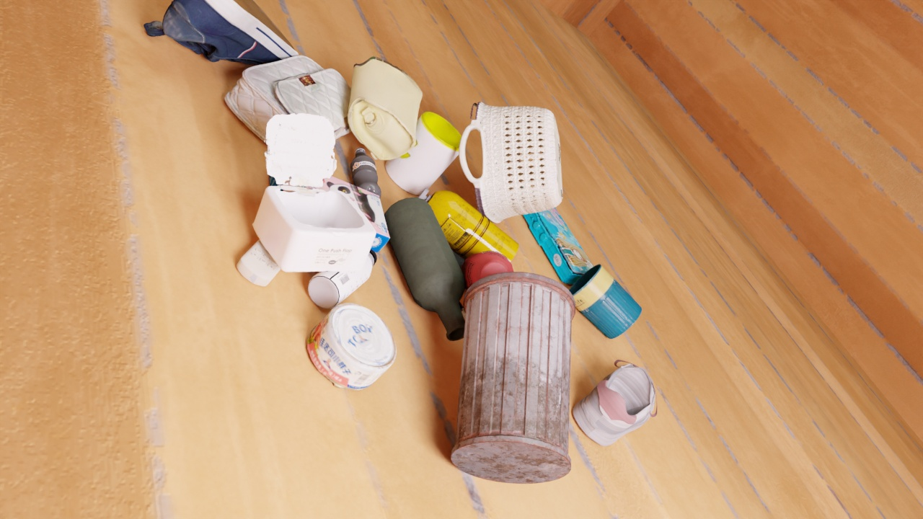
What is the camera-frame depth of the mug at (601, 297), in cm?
115.3
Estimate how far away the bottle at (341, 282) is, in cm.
76.8
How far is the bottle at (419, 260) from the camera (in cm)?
86.0
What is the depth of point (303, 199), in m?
0.69
